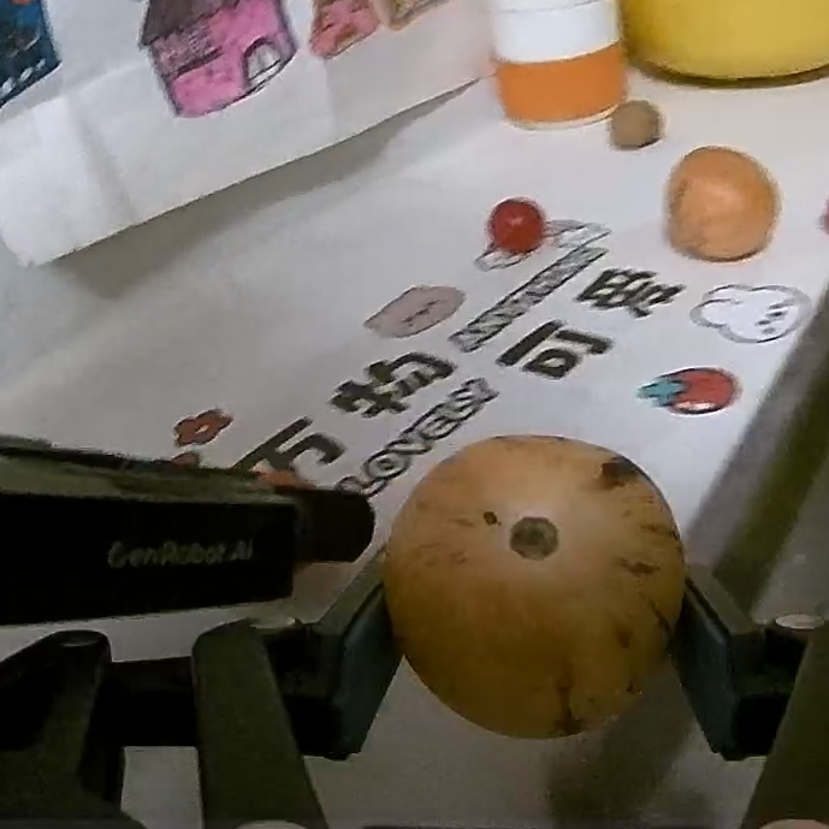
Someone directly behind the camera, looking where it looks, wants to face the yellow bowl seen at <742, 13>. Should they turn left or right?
Right.
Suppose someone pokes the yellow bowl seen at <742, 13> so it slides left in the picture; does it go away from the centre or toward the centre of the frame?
Toward the centre.
